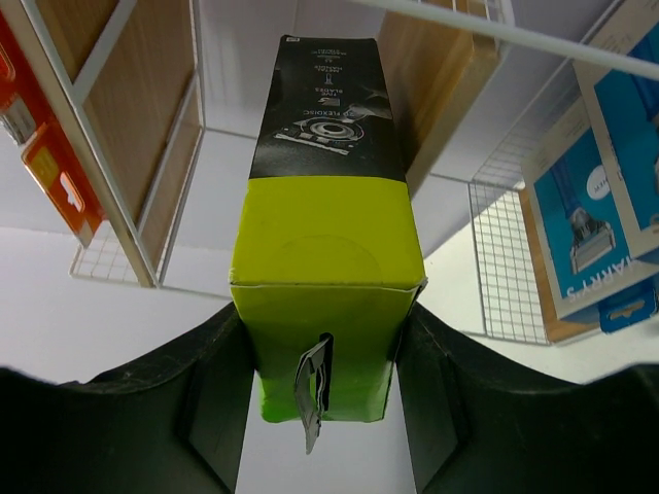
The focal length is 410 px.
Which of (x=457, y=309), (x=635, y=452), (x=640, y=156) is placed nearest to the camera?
(x=635, y=452)

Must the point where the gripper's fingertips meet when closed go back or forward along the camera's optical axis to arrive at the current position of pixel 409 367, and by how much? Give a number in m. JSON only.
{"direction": "back", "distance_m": 0.035}

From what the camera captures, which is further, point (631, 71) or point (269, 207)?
point (631, 71)

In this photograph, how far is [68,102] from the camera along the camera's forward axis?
17.1 centimetres

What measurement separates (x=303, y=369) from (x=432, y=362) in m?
0.045

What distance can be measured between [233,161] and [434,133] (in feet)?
1.380

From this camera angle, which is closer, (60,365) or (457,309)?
(457,309)

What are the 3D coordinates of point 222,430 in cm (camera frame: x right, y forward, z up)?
(-2.6, 10.0, -4.6)

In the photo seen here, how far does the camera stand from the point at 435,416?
0.087 metres

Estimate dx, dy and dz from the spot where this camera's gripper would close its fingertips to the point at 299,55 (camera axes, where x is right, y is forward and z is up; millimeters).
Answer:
(-10, 35, 106)

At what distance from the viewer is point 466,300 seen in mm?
619

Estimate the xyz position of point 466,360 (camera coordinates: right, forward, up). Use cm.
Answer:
(2.8, 8.2, -2.4)

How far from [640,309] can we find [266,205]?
31.1cm

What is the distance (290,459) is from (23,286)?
1.904ft

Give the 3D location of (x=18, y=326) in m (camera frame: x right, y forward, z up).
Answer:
(-0.545, 0.706, -0.143)

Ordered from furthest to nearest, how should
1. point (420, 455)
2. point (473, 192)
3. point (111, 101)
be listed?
point (473, 192), point (111, 101), point (420, 455)

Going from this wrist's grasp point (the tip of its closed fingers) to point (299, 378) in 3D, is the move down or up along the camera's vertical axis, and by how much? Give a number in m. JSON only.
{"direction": "down", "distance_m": 0.021}

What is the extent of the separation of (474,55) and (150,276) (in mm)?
296

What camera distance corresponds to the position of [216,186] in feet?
1.989

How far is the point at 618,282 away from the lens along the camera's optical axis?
0.987 feet

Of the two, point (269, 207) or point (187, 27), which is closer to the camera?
point (269, 207)

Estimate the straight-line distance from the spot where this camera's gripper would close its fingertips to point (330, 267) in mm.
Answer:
48

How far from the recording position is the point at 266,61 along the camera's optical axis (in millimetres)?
385

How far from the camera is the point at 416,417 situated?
0.107 metres

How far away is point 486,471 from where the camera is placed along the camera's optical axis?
0.209 ft

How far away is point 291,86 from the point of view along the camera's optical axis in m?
0.163
